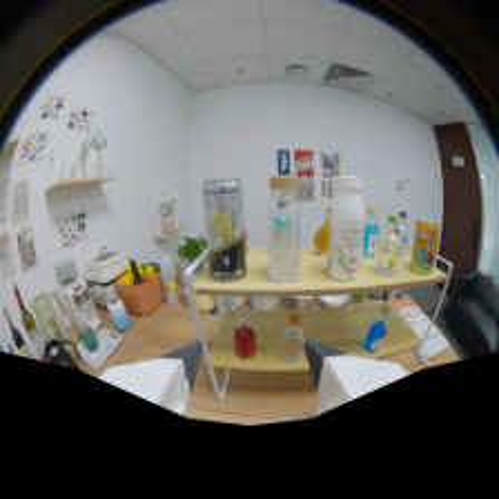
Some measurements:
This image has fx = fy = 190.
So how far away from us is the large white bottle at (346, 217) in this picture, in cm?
I'd say 23.2 cm.
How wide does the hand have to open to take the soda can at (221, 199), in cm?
Maybe 5.1 cm.
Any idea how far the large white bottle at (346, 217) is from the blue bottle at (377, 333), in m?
Around 0.236 m.
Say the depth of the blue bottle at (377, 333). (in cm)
That's 28.4 cm.
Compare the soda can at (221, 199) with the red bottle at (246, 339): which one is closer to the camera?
The soda can is the nearer one.
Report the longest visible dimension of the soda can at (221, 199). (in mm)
I'd guess 137 mm.
